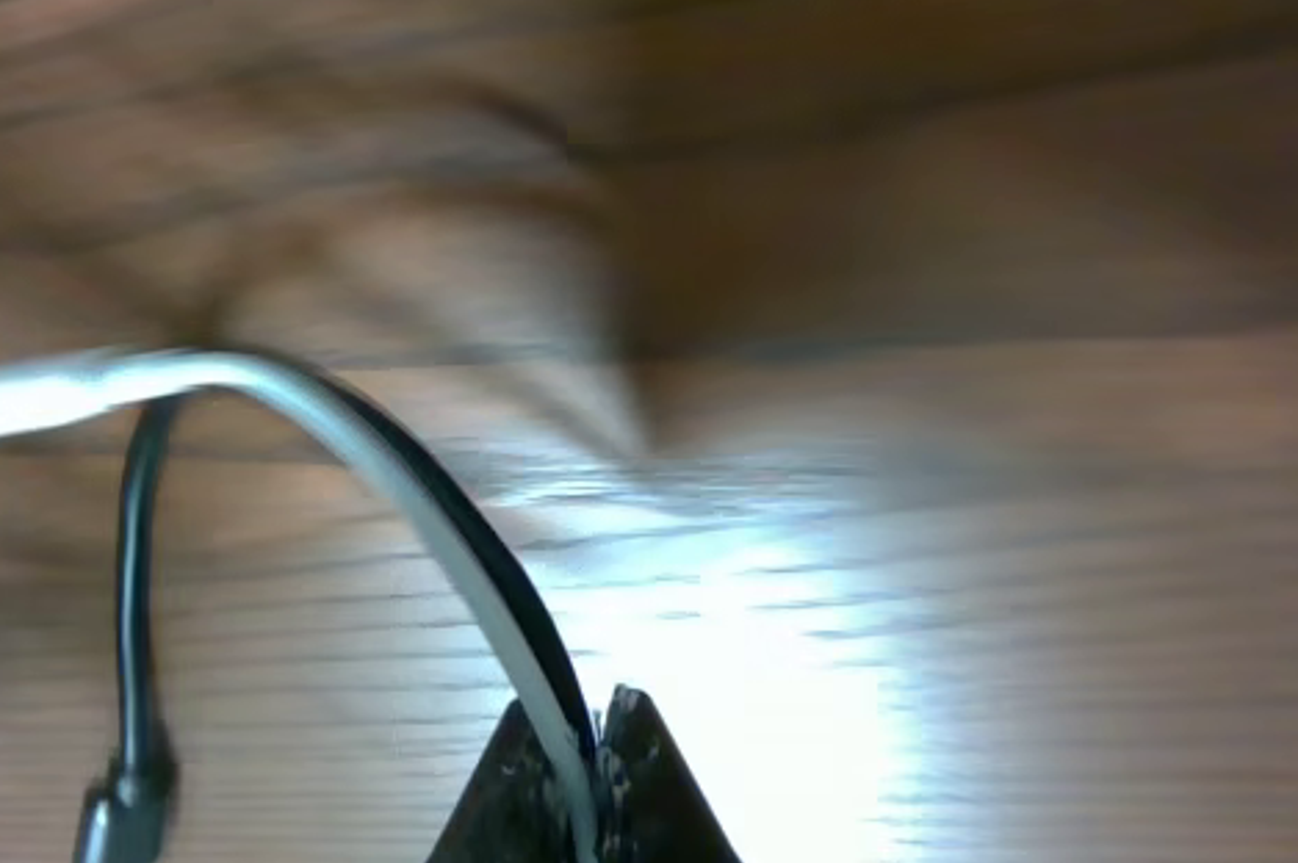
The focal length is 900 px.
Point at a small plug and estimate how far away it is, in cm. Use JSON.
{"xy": [128, 806], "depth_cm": 16.5}
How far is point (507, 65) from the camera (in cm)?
10.7
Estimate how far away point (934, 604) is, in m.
0.121
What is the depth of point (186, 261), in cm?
12.5
